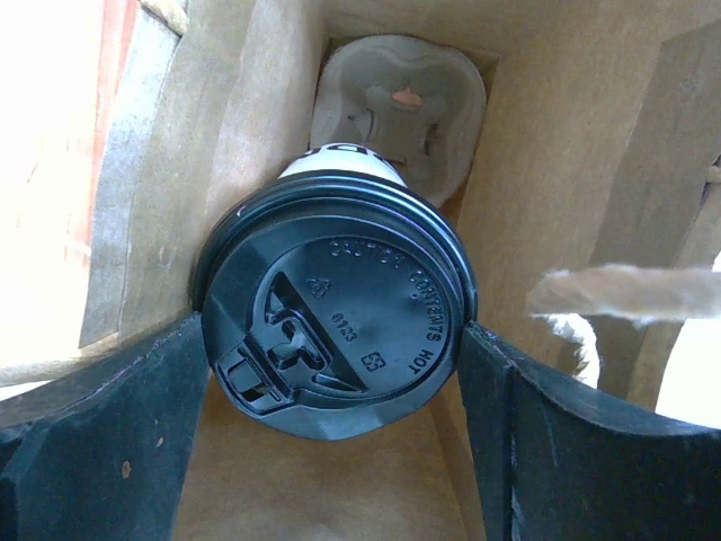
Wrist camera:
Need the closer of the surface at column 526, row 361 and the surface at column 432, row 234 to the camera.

That's the surface at column 526, row 361.

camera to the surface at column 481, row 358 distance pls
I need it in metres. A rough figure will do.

Somewhere near 0.12 metres.

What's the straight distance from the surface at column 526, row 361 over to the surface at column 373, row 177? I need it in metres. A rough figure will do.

About 0.06 metres apart.

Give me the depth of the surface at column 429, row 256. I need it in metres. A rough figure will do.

Roughly 0.13 metres from the viewpoint.

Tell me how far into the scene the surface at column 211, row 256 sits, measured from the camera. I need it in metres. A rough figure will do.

I'd say 0.13 metres.

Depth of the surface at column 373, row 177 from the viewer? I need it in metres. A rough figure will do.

I'd say 0.13 metres.

